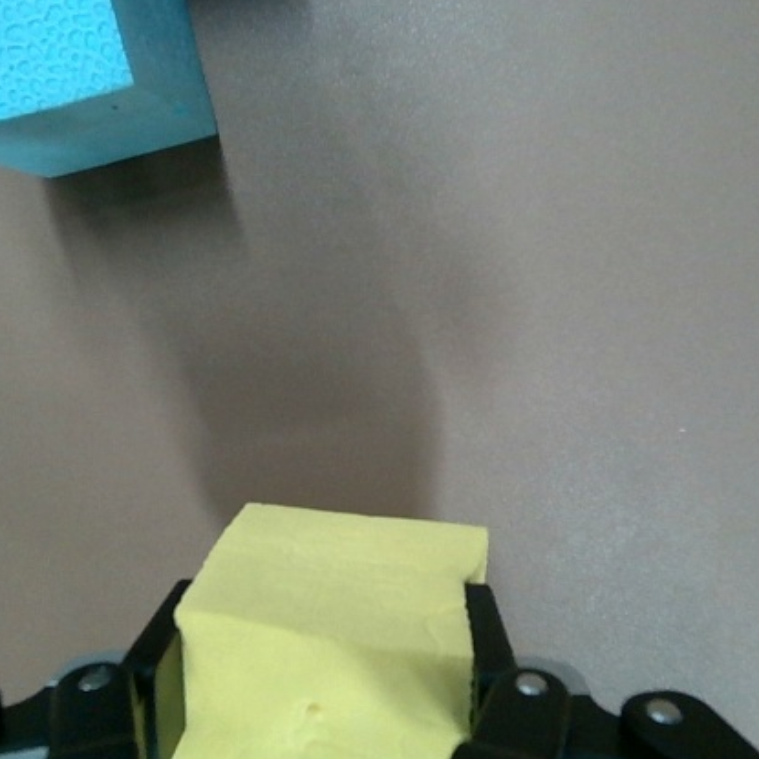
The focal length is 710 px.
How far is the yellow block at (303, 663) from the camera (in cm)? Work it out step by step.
Actual size ≈ 5.2 cm
Endpoints: (185, 651), (470, 681)
Size in the image = √((470 - 185)² + (681 - 651)²) = 287 px
Depth = focal length · actual size / size in the image = 710 · 5.2 / 287 = 12.9 cm
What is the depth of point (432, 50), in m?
0.209
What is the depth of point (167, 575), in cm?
24.5
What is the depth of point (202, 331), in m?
0.230
